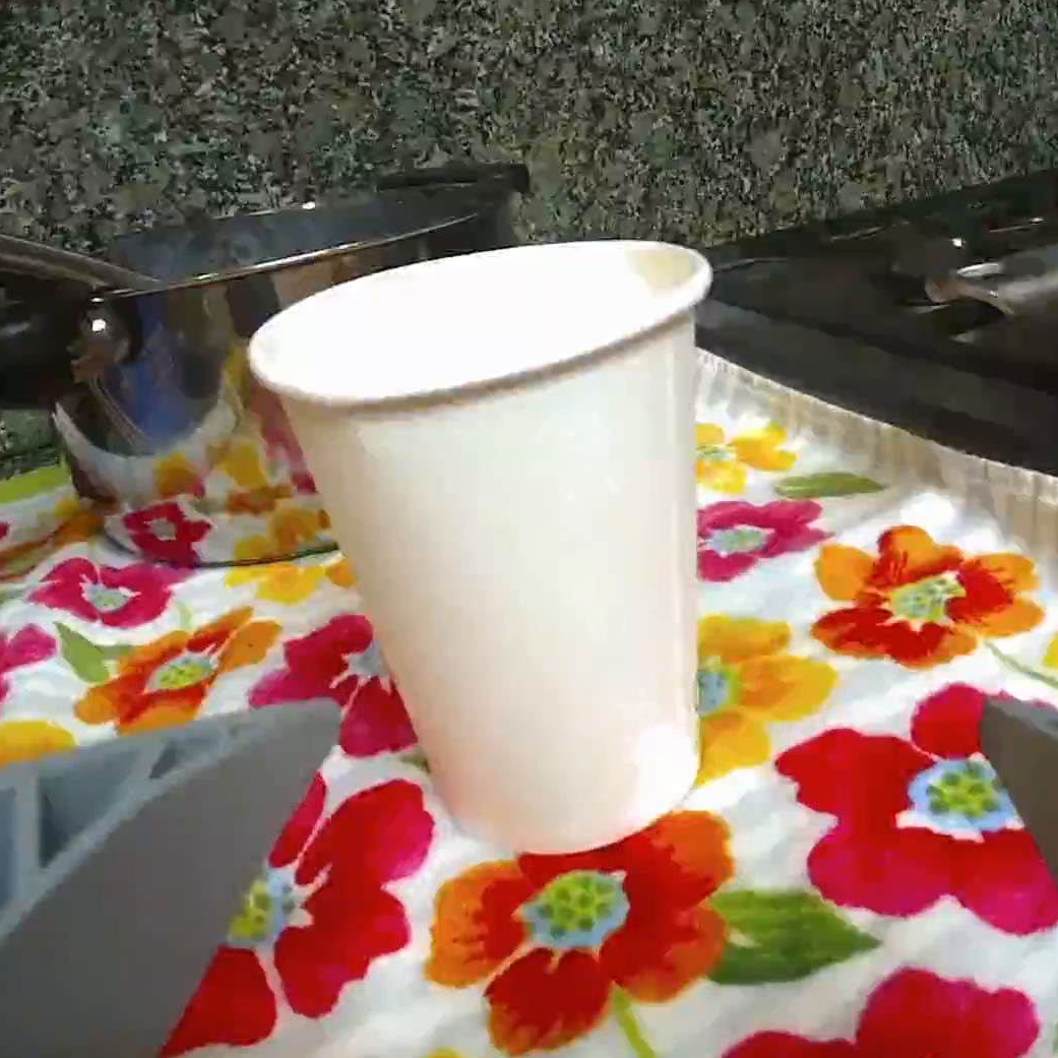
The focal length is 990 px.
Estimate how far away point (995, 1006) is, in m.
0.14
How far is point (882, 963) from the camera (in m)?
0.16
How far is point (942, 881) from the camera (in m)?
0.17
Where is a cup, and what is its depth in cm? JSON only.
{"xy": [489, 413], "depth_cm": 14.7}
